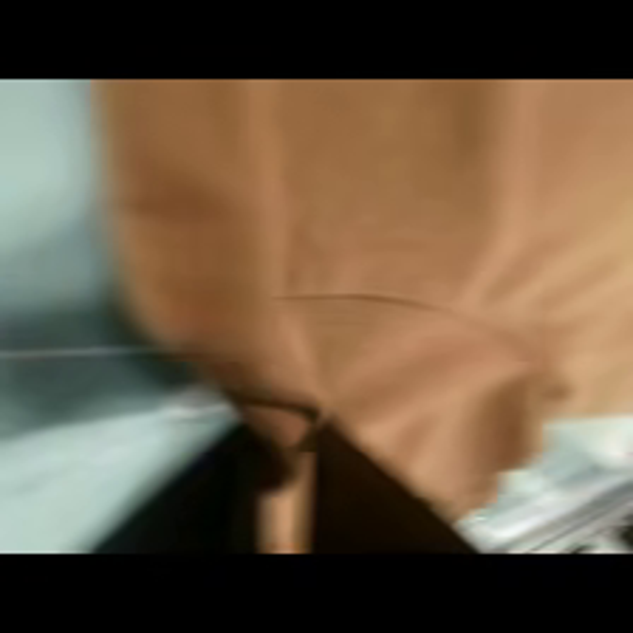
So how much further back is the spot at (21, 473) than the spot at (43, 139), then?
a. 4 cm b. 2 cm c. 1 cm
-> a.
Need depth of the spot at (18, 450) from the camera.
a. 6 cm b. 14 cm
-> b.
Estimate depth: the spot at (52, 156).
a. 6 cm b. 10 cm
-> b.
